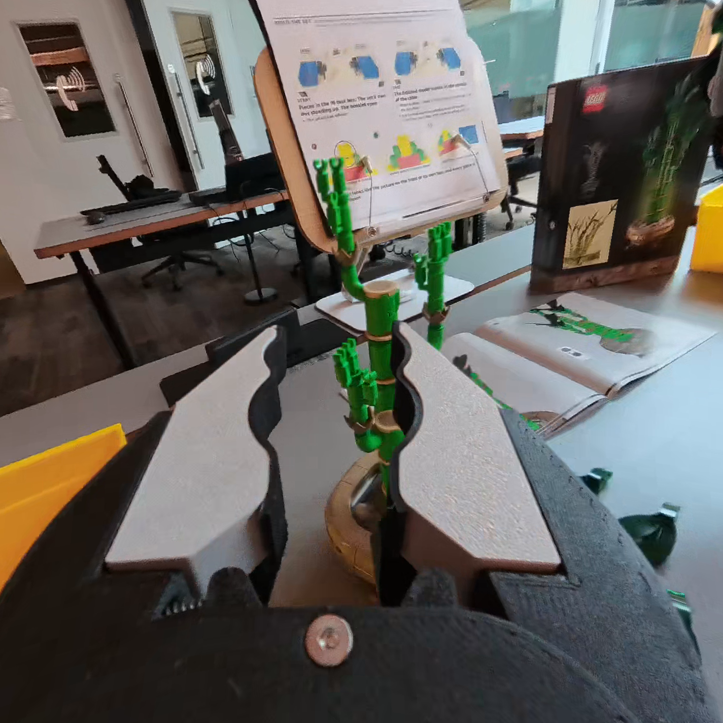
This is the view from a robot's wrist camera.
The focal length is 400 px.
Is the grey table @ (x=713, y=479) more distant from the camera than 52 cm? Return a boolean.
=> false
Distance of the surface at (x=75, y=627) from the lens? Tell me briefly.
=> The camera is separated from the surface at (x=75, y=627) by 5.3 cm.
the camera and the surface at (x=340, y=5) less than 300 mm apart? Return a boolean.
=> false
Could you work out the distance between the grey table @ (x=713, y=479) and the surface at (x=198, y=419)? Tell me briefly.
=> A string stretched from the grey table @ (x=713, y=479) to the surface at (x=198, y=419) would measure 36.7 cm.
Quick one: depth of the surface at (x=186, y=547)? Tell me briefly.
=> From the viewpoint of this photo, the surface at (x=186, y=547) is 6.3 cm away.
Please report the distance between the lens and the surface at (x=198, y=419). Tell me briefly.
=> Relative to the camera, the surface at (x=198, y=419) sits at a depth of 8.9 cm.
